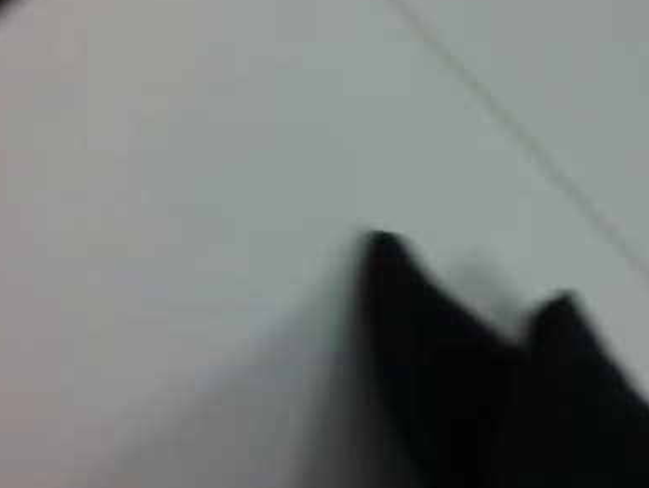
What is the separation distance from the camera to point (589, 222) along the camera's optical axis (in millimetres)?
439

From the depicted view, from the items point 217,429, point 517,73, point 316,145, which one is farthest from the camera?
point 517,73

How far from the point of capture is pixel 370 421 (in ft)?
0.951

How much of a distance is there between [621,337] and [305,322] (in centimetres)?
17.4

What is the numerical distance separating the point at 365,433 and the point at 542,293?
125 millimetres

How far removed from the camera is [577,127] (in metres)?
0.479

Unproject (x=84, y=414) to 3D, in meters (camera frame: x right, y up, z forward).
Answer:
(-0.053, -0.038, 0.228)

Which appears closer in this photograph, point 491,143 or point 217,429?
point 217,429

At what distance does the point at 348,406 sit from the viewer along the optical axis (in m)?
0.285

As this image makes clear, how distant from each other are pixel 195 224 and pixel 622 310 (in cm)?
21.8

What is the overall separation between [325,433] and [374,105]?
0.438 ft

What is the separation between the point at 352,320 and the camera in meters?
0.302

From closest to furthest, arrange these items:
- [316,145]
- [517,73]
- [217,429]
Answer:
[217,429], [316,145], [517,73]

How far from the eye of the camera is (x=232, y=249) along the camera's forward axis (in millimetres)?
283

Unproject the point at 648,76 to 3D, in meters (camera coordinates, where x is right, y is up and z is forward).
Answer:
(0.181, 0.094, 0.573)

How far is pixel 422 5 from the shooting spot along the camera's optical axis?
420 millimetres

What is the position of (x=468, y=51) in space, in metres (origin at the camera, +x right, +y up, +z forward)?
(0.061, 0.082, 0.434)

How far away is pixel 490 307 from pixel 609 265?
101 mm

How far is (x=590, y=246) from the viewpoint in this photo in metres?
0.430

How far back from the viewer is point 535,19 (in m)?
0.500

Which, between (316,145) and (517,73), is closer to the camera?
(316,145)

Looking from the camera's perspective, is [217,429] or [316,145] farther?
[316,145]
